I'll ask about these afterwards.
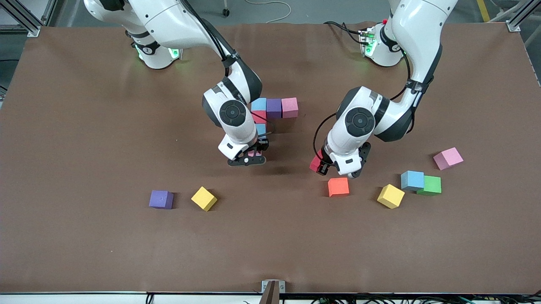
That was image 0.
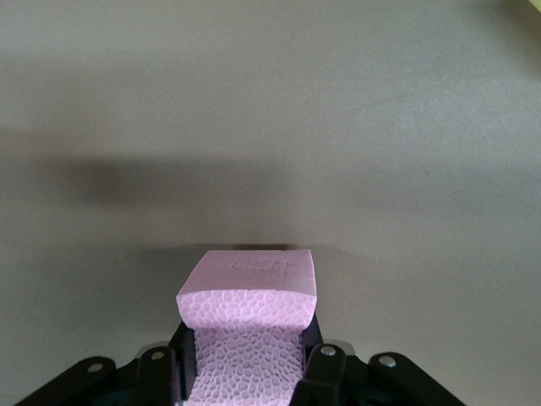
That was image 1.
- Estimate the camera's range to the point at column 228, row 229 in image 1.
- Approx. 211 mm
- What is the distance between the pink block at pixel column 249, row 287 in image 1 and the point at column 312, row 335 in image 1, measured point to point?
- Approx. 31 mm
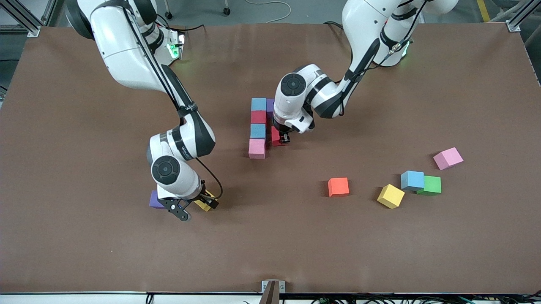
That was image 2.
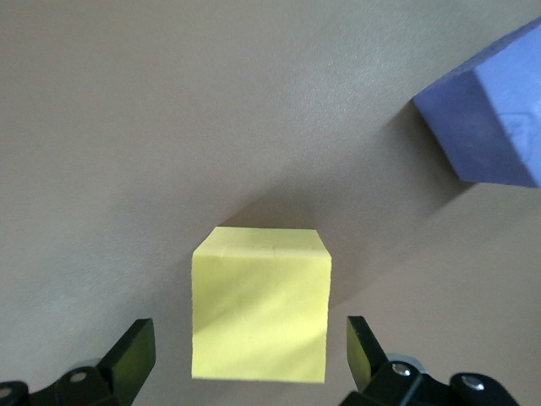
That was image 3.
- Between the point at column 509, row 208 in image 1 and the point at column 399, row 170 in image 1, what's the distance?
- Approx. 72 mm
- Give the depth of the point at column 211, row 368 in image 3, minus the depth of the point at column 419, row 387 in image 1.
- 57 mm
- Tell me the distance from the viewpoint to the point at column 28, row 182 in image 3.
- Approx. 199 mm
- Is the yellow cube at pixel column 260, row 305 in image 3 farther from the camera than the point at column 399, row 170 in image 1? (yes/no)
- No
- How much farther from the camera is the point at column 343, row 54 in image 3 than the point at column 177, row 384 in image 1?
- 83 mm
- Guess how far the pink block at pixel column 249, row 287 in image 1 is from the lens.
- Approx. 134 mm
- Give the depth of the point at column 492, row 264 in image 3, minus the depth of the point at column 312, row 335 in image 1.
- 75 mm
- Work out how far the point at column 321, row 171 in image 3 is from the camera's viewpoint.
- Approx. 198 mm
